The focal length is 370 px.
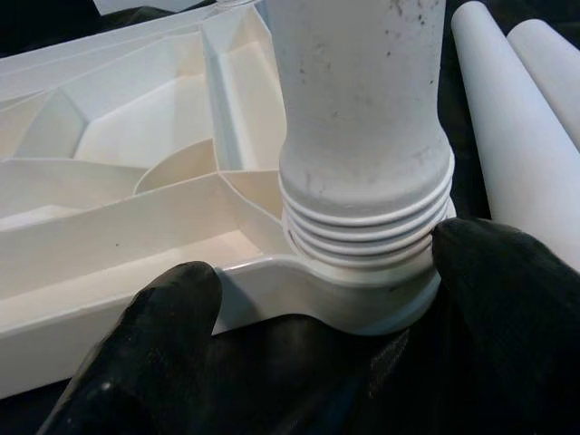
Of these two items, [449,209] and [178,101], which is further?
[178,101]

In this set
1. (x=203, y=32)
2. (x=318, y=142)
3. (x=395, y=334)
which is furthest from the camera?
(x=203, y=32)

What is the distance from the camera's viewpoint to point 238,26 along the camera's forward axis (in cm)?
27.0

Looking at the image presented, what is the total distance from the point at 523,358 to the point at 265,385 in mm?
69

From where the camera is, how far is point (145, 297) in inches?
2.90

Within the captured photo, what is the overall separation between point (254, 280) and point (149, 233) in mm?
52

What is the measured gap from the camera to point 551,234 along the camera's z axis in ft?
0.350

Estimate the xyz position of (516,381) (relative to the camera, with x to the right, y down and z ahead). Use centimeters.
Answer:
(4.0, 3.0, 6.6)

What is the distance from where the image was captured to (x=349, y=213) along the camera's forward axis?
0.084m

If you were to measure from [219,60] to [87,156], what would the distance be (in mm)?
116

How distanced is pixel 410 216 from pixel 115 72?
23.6 centimetres

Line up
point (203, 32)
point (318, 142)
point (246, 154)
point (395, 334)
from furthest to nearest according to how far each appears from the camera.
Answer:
point (203, 32) → point (246, 154) → point (395, 334) → point (318, 142)

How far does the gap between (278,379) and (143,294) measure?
0.173ft

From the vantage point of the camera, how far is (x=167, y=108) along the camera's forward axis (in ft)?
0.772

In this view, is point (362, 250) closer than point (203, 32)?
Yes

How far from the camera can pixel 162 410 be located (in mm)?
61

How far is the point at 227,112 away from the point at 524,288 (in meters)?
0.176

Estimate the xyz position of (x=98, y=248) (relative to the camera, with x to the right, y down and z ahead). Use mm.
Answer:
(-70, 13, 133)

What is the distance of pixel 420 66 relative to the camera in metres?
0.069

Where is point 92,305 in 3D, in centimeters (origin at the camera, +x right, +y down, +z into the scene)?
(-5.0, 2.3, 9.2)

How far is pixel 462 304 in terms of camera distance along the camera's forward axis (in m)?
0.082

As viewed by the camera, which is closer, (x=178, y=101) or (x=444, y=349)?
(x=444, y=349)

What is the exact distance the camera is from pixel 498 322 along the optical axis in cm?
7.0
